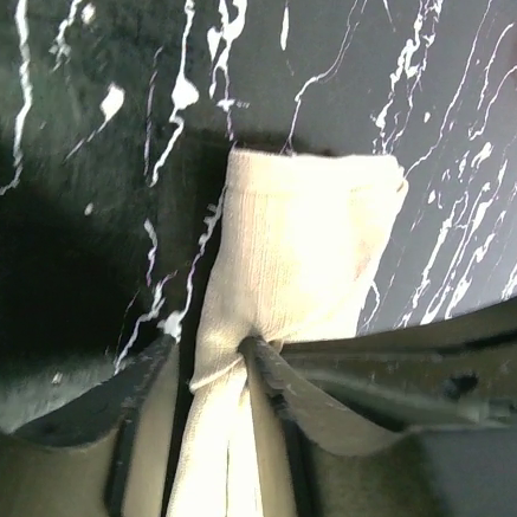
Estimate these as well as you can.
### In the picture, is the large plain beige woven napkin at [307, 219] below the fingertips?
no

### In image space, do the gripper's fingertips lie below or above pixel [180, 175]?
below

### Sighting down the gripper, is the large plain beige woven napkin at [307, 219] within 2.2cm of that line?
no

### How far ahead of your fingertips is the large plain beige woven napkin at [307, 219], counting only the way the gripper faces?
2.5cm

